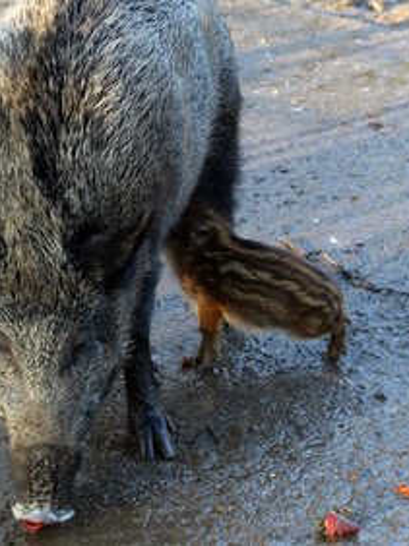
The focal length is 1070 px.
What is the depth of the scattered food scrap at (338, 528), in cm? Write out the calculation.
Opposite edges: (321, 526), (359, 526)
Physical size ≈ 13.5 cm
Apparent size = 359 - 321 = 38 px
Distance from the camera = focal length * physical size / apparent size = 1070 * 13.5 / 38 = 380.1 cm
